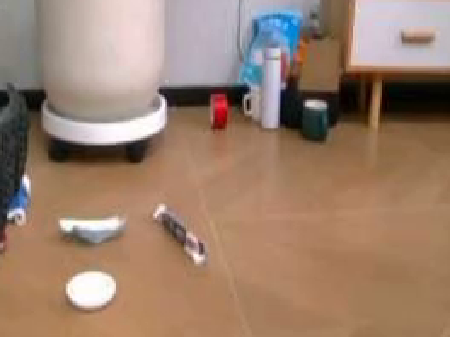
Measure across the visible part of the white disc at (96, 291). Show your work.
Real span ≈ 9.2 cm
Edges: (67, 291), (115, 291)
Span in pixels = 115 - 67 = 48 px
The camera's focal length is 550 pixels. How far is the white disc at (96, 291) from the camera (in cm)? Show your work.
Depth = focal length * real span / span in pixels = 550 * 9.2 / 48 = 105.4 cm
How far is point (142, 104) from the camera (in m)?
1.648
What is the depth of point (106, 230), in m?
1.236
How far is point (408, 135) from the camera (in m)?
1.937
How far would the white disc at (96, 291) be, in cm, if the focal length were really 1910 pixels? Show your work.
Depth = focal length * real span / span in pixels = 1910 * 9.2 / 48 = 366.1 cm
